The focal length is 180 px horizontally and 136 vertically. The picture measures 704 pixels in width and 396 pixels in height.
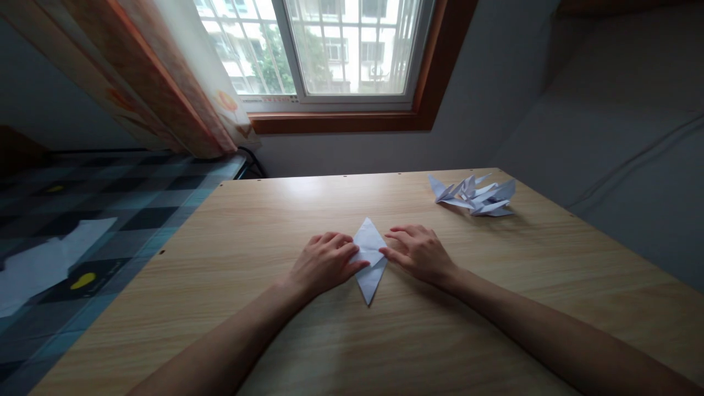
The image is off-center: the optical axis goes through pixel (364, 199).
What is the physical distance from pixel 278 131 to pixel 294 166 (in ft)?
0.94

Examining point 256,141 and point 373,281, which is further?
point 256,141

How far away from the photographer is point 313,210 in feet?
1.37

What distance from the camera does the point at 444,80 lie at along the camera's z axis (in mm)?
793

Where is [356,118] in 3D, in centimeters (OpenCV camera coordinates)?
(-4.1, -52.0, 85.3)

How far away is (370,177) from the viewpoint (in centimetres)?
54.9

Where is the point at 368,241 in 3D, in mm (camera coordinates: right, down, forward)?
(7, 111, 345)

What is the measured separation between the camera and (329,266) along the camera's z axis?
10.20 inches

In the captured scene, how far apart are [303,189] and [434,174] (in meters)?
0.43

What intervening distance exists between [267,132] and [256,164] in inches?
9.47

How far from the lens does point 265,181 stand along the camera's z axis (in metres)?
0.52

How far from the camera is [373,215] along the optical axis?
41.1cm

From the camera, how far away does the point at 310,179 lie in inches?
20.68

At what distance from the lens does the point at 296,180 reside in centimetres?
52.5

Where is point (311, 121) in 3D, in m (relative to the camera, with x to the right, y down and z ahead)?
(-0.258, -0.497, 0.847)

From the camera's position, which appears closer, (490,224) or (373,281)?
(373,281)

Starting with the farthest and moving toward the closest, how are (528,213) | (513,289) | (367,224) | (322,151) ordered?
1. (322,151)
2. (528,213)
3. (367,224)
4. (513,289)

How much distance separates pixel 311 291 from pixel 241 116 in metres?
0.98

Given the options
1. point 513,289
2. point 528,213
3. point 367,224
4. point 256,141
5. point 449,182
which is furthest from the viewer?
point 256,141

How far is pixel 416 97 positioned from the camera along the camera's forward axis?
898 millimetres

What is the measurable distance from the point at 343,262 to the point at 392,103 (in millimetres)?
1050

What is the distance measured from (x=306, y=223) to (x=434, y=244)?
263 millimetres

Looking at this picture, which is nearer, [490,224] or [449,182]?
[490,224]
